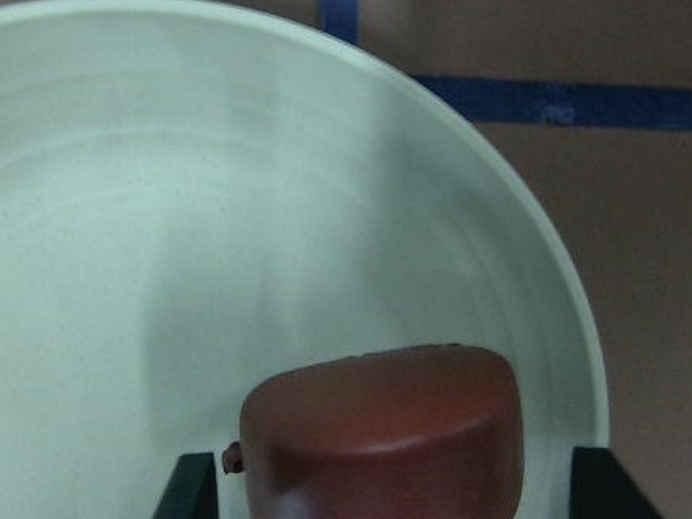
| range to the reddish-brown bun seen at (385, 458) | 14.2 cm |
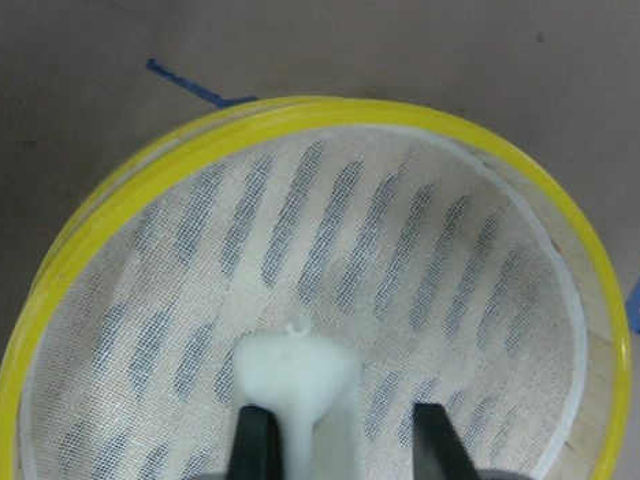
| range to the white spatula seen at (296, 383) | 16.2 cm |
